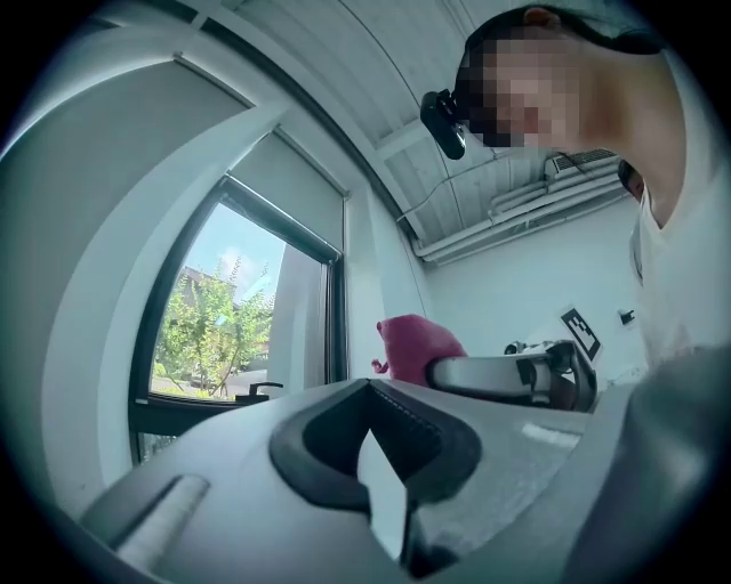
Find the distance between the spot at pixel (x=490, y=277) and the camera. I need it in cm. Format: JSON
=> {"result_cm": 188}
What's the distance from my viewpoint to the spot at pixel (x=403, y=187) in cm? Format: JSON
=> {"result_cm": 163}
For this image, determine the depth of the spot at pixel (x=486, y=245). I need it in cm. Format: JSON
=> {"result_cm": 197}
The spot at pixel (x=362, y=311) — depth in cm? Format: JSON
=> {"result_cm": 84}
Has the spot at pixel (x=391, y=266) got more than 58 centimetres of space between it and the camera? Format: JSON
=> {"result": true}
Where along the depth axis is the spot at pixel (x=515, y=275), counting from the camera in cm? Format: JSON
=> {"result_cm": 170}
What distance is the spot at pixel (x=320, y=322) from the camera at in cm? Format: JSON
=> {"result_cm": 87}
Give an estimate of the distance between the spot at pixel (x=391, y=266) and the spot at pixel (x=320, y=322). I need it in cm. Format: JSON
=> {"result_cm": 55}
